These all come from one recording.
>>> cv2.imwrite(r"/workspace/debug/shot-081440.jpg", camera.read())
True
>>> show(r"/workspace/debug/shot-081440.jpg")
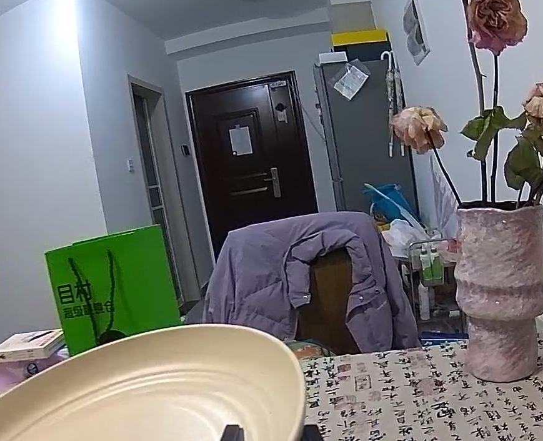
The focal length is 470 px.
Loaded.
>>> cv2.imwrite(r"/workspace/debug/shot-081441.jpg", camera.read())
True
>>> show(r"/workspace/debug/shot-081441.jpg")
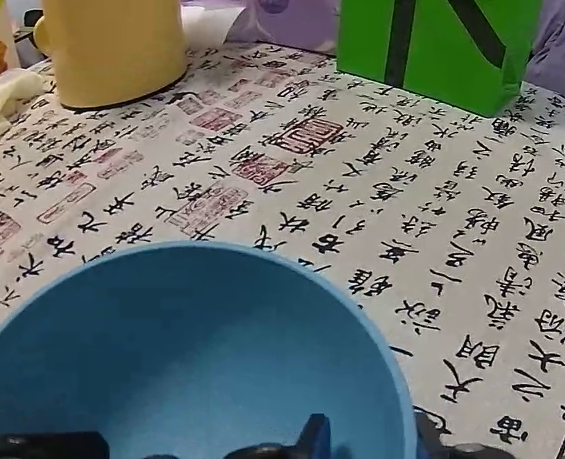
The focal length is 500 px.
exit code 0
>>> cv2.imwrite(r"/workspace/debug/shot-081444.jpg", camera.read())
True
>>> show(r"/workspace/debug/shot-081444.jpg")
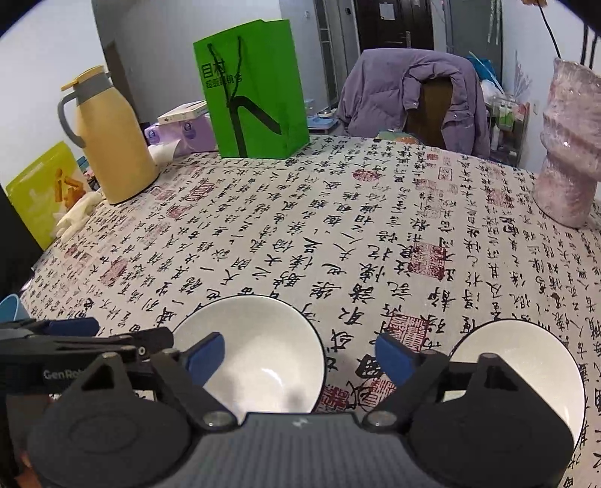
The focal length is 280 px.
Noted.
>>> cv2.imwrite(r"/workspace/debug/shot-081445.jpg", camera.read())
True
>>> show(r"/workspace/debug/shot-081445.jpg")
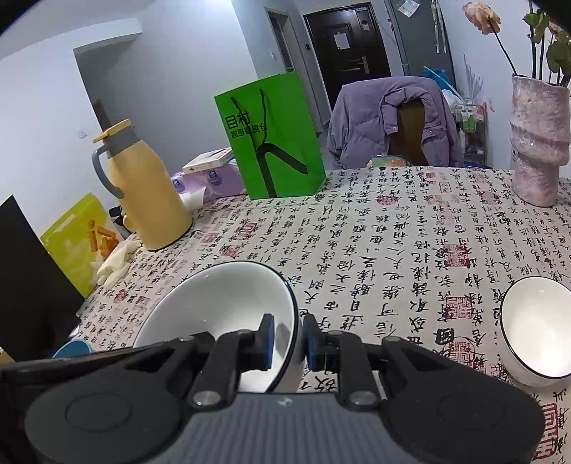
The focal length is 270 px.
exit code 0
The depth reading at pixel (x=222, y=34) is 2.0m.
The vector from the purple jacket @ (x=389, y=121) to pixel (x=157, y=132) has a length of 3.4m.
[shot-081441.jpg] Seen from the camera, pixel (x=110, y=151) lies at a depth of 0.4m.
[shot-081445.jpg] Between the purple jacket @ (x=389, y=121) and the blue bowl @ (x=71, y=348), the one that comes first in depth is the blue bowl.
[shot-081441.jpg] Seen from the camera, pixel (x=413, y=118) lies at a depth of 0.4m.
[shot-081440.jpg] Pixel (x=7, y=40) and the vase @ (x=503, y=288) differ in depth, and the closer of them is the vase @ (x=503, y=288).
